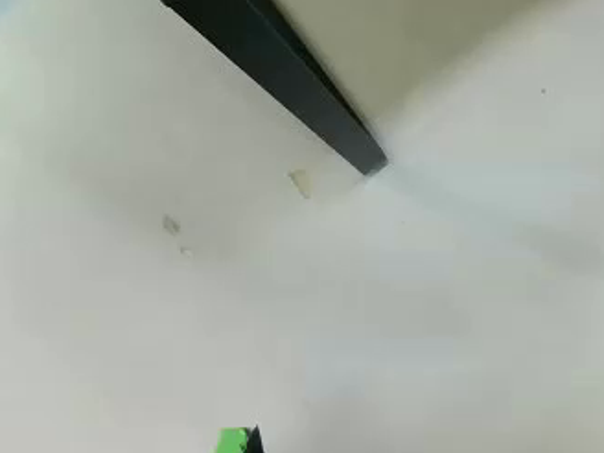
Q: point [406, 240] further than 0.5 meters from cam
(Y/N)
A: N
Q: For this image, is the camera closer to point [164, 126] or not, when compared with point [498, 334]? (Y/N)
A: N
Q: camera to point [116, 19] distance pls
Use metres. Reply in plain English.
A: Estimated at 0.301 meters.
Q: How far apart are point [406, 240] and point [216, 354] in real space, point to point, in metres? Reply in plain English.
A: Approximately 0.087 meters.
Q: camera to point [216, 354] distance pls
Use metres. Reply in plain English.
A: About 0.260 meters.
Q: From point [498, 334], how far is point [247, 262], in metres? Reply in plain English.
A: They're about 0.099 meters apart.
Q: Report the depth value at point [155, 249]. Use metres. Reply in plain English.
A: 0.275 meters from the camera.
